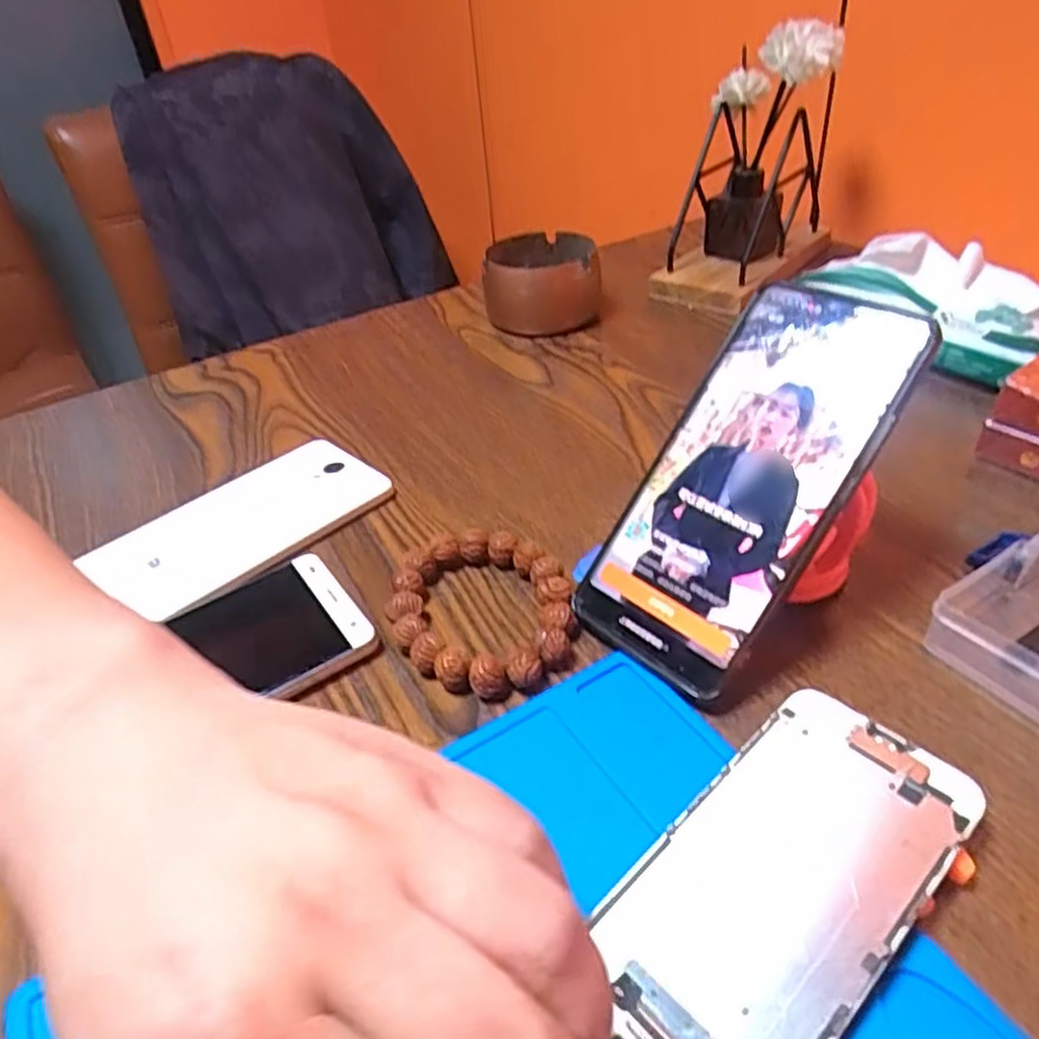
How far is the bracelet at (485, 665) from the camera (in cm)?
32.4
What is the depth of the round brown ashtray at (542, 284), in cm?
56.4
